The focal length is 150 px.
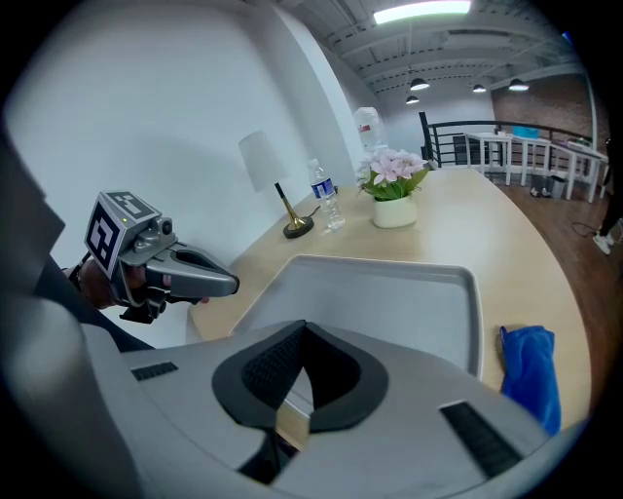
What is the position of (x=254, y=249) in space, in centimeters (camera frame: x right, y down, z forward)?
(-23.7, 1.3, 62.5)

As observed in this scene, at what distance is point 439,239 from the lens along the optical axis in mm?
265

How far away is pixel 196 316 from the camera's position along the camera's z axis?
39.5 centimetres

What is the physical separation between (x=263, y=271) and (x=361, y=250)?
0.995 feet

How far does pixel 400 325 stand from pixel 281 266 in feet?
1.12

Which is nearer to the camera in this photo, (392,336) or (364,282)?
(392,336)

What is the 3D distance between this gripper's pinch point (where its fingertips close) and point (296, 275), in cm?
25.1

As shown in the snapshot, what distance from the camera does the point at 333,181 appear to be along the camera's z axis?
3.929 feet

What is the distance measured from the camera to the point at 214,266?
0.551 feet

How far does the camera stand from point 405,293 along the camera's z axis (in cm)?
20.6

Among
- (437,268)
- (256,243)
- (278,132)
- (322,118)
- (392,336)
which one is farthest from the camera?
(322,118)

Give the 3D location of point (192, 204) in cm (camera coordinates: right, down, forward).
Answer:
(-46.1, -17.1, 48.2)

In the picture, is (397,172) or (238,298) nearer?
(397,172)

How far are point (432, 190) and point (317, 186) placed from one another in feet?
1.44

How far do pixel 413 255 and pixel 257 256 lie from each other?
0.51 meters

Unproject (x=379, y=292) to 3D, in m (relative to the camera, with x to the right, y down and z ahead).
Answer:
(0.121, 0.078, 0.230)

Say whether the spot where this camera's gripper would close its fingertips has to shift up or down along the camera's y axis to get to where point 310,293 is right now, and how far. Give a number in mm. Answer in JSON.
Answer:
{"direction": "down", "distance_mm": 43}

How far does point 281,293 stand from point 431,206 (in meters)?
0.50

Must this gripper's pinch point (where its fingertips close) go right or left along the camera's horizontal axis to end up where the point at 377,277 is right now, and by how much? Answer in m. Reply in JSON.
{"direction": "right", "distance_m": 0.136}

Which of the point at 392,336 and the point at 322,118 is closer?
the point at 392,336

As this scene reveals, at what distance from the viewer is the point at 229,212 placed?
604mm

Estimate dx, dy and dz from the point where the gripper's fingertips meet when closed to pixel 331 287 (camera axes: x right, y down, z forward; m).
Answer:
(0.053, 0.027, 0.178)

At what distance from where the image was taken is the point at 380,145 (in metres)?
1.39

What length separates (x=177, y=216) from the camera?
1.448 ft

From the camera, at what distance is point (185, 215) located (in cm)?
46.4

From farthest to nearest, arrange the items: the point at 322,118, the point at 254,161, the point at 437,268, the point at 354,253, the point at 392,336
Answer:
the point at 322,118, the point at 254,161, the point at 354,253, the point at 437,268, the point at 392,336

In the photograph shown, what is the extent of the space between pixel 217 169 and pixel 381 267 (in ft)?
2.37
